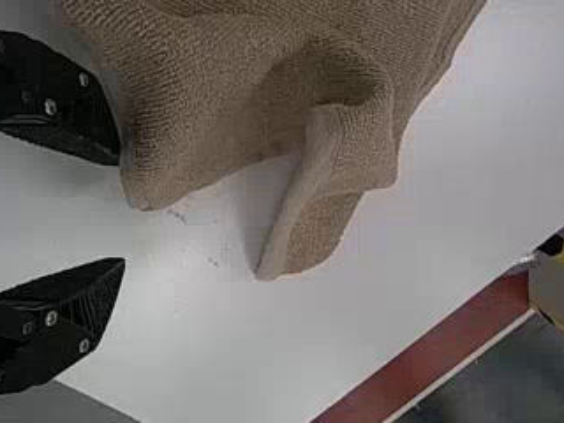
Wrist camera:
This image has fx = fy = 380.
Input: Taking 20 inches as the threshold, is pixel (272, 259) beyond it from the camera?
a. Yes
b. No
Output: b. No
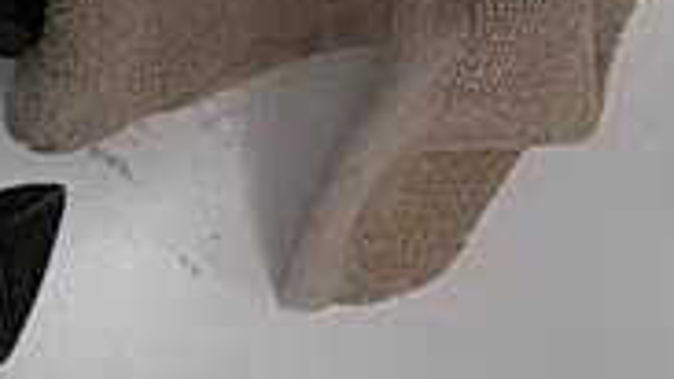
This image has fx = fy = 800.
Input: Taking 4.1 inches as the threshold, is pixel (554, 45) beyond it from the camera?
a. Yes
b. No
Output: a. Yes
